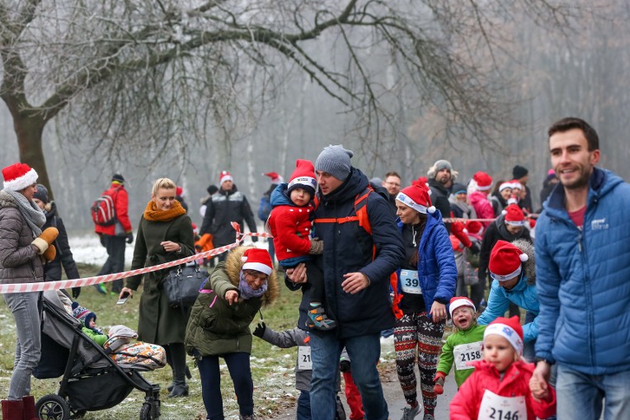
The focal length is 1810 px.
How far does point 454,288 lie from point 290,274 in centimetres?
196

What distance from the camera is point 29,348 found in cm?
1300

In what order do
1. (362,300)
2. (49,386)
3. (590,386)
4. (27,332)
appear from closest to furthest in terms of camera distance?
(590,386)
(362,300)
(27,332)
(49,386)

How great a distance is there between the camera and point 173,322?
15419 mm

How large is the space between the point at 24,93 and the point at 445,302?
21.7 meters

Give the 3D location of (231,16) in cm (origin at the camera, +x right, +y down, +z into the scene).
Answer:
(-151, -349, 3259)

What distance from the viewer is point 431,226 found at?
1333 centimetres

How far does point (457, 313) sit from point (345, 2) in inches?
2409

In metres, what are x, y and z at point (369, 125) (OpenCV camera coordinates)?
(1.05, -1.65, 35.09)

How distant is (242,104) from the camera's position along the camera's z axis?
99.8ft

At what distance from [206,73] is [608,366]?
23614mm

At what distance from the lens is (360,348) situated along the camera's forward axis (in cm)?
1100

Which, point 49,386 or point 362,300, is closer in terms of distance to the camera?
point 362,300

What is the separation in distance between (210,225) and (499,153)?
623 centimetres

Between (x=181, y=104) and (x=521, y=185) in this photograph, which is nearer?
(x=521, y=185)

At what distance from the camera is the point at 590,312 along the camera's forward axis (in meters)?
7.69

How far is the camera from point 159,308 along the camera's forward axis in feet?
51.0

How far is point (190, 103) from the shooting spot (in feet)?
108

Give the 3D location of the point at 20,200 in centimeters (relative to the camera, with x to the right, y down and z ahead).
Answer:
(-214, -7, 1315)

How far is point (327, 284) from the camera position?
1095 centimetres

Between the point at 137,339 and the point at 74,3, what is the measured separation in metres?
18.1

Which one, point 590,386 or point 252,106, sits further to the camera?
point 252,106

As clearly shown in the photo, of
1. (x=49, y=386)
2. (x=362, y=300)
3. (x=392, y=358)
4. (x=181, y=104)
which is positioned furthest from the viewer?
(x=181, y=104)
